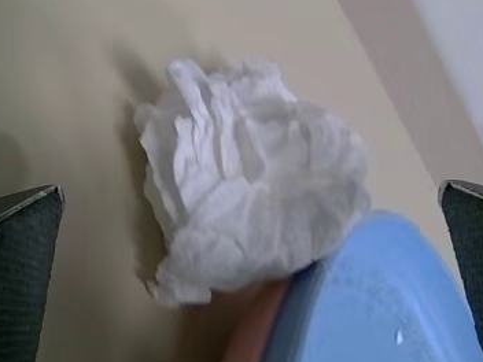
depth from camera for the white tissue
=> Close to 5.0 inches.
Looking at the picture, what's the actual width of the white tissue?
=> About 2.2 inches across.
